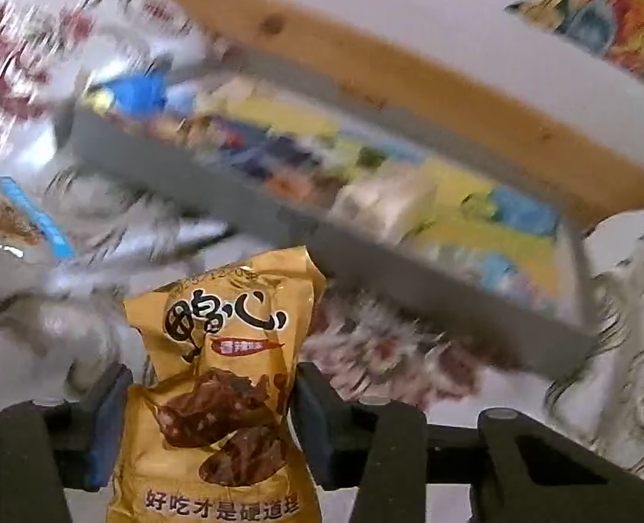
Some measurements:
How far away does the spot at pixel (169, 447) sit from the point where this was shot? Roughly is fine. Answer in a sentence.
That's 0.13 metres.
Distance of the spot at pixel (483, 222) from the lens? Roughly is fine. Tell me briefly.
Approximately 0.49 metres.
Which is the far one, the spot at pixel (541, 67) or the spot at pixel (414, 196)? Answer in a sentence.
The spot at pixel (541, 67) is more distant.
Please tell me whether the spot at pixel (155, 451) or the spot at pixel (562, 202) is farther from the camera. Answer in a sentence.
The spot at pixel (562, 202) is the farther one.
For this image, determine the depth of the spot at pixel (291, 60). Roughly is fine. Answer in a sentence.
It's roughly 0.56 metres from the lens.
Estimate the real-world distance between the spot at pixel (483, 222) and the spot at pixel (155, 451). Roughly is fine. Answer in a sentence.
They're about 0.41 metres apart.
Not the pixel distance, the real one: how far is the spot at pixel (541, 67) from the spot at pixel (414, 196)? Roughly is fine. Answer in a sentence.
It comes to 0.31 metres.
